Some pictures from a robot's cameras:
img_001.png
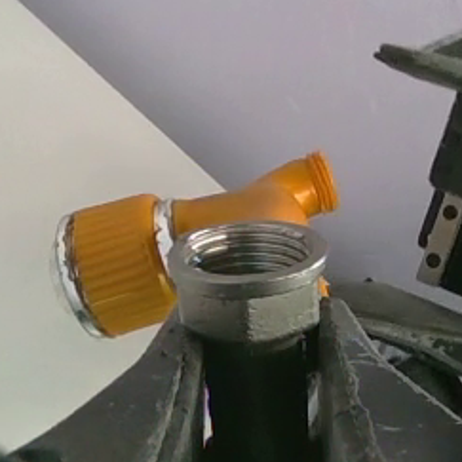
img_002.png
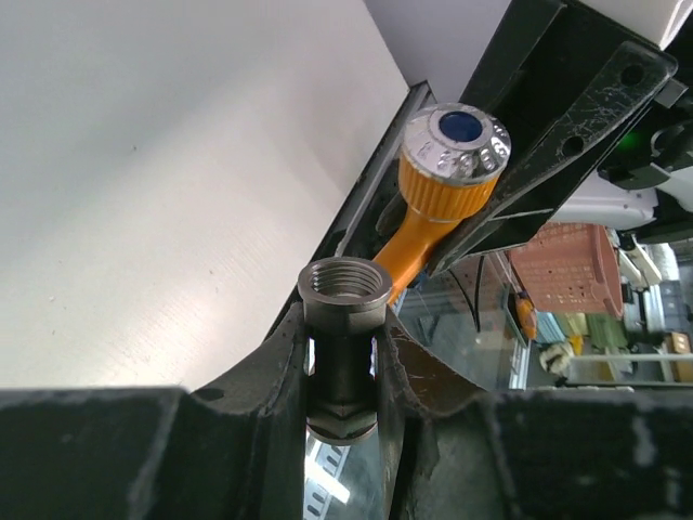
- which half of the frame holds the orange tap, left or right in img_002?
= right
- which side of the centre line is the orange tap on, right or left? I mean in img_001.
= left
